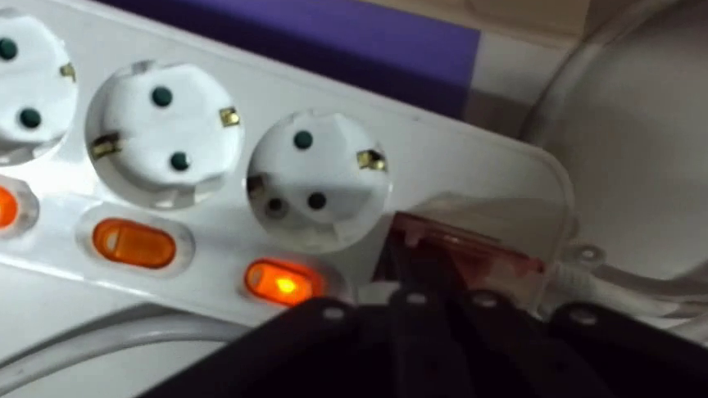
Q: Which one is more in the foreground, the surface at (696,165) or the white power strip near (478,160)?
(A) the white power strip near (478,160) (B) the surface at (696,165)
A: A
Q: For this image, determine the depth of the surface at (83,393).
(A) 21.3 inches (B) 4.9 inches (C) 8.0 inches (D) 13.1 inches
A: C
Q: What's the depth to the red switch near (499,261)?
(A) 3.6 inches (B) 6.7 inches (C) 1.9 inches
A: B
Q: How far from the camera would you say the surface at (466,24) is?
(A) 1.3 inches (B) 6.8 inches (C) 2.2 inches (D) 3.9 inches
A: B
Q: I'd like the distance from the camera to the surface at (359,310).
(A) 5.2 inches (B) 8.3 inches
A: A
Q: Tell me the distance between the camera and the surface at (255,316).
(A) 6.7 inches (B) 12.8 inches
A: A
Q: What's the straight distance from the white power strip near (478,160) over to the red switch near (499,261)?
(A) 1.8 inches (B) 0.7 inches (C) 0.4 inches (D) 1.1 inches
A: D
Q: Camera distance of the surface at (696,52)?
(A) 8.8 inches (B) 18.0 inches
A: A
